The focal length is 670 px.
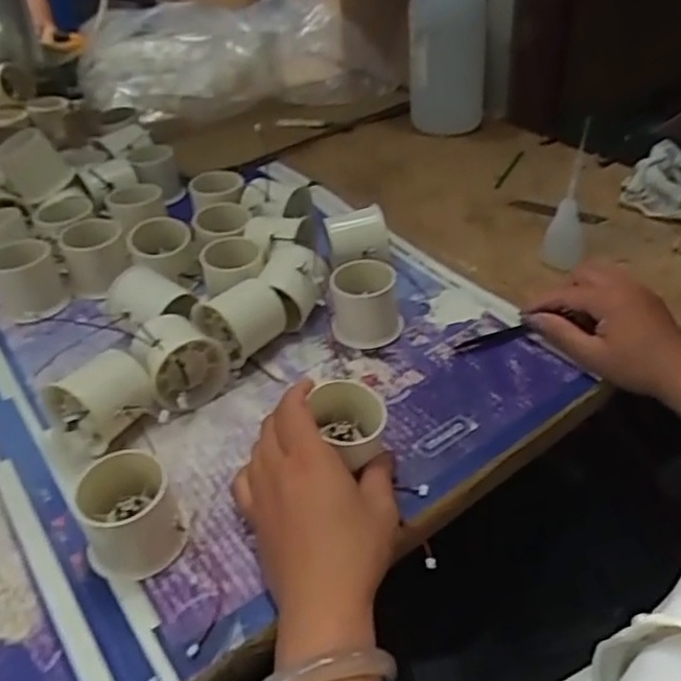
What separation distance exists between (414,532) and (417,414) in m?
0.092

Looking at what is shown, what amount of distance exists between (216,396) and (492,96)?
1.964 feet

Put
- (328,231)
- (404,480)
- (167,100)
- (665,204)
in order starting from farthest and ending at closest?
(167,100)
(665,204)
(328,231)
(404,480)

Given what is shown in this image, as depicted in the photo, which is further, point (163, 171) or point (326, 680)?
point (163, 171)

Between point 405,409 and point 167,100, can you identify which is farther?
point 167,100

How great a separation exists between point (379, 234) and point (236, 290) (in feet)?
0.528

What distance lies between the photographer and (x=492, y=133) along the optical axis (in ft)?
2.815

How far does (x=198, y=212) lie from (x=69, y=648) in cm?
36.9

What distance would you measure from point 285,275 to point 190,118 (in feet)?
1.454

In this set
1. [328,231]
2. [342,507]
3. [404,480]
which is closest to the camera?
[342,507]

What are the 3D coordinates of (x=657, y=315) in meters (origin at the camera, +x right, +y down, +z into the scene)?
(0.229, -0.018, 0.475)

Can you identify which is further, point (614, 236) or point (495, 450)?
point (614, 236)

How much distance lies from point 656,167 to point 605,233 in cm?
9.5

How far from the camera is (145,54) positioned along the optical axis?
43.94 inches

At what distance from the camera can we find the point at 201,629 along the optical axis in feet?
1.204

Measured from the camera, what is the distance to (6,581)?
0.400 metres

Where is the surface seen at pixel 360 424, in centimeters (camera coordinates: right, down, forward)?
(1.4, 5.5, 44.4)

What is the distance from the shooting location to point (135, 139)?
0.728 m

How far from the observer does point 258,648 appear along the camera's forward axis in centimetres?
36.3

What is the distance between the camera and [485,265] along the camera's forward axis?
24.12 inches

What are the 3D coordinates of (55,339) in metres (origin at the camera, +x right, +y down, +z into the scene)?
(-0.226, -0.001, 0.543)

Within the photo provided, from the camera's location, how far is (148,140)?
73.6 cm

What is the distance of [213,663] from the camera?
13.95 inches
